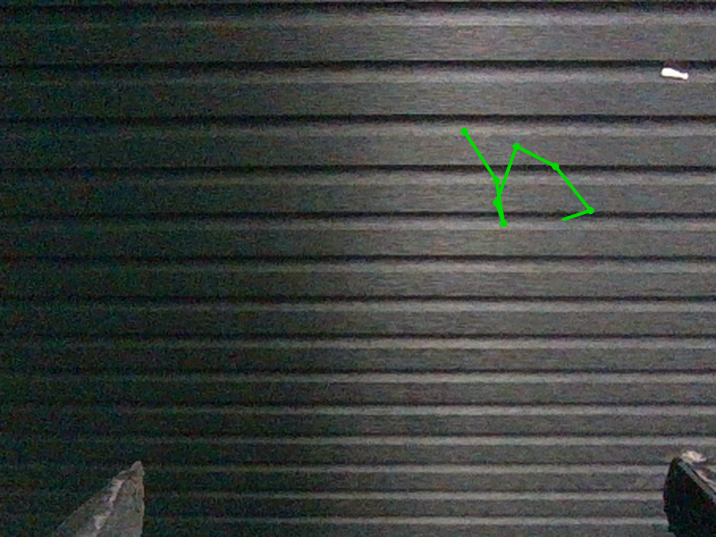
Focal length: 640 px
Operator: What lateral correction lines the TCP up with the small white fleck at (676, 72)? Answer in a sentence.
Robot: The left/right gap between the gripper fingers and the small white fleck at (676, 72) measures 0.131 metres right.
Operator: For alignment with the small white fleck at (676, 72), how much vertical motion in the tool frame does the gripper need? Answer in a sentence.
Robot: Measured in the wrist cam image, the small white fleck at (676, 72)'s vertical distance from the end effector's aim line is 0.033 metres up.
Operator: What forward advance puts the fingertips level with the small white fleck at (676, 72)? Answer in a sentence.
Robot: Looking down the gripper's axis, the fingertips are behind the small white fleck at (676, 72) by 0.219 metres.
